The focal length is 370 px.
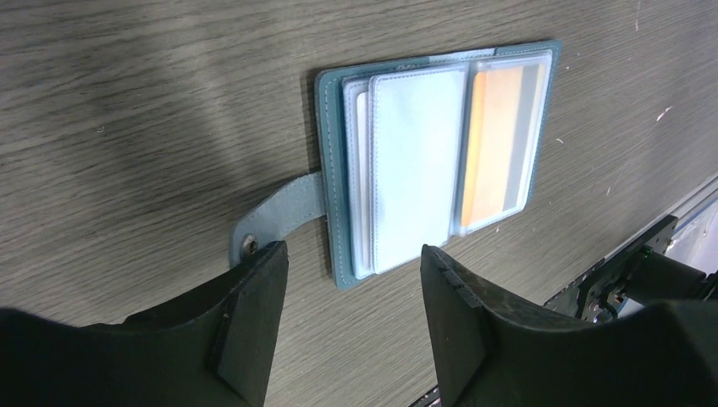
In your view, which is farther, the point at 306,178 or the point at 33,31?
the point at 306,178

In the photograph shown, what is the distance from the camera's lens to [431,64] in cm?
16.4

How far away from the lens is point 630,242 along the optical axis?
43.2 cm

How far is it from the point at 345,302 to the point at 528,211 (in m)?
0.159

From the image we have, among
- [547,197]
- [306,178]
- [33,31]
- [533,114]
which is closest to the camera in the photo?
[33,31]

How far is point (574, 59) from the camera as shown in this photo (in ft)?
0.754

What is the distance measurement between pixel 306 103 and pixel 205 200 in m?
0.054

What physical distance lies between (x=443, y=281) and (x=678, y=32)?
0.339m

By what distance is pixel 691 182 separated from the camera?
47.2cm

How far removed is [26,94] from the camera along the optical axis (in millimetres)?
99

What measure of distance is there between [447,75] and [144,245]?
0.141 meters

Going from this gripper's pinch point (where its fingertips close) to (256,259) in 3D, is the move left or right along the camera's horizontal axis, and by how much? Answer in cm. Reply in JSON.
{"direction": "left", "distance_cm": 3.0}

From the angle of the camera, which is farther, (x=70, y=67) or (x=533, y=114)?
(x=533, y=114)

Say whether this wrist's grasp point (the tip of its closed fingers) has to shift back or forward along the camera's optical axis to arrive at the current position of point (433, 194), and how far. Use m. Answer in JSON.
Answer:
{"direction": "forward", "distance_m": 0.038}

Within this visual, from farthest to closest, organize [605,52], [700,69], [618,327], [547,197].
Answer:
[700,69] → [547,197] → [605,52] → [618,327]

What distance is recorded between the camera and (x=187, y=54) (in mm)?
116

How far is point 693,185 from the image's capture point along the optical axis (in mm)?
483

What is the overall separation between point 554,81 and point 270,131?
18.4 cm

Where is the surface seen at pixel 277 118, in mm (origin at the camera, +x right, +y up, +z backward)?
(-31, 33, -140)

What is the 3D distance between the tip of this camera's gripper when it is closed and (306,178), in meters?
0.035

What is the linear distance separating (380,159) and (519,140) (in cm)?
9.9

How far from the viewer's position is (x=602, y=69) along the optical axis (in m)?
0.252

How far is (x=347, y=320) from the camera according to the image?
209 millimetres

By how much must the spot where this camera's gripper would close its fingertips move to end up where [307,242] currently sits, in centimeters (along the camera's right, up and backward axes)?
(-2.1, 0.0, -2.2)

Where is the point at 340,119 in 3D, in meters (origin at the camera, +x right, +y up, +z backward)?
(-0.007, 0.034, -0.145)

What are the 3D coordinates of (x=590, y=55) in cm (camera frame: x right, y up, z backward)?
(15.2, 9.7, -23.7)

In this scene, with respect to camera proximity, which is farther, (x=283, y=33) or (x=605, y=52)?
(x=605, y=52)
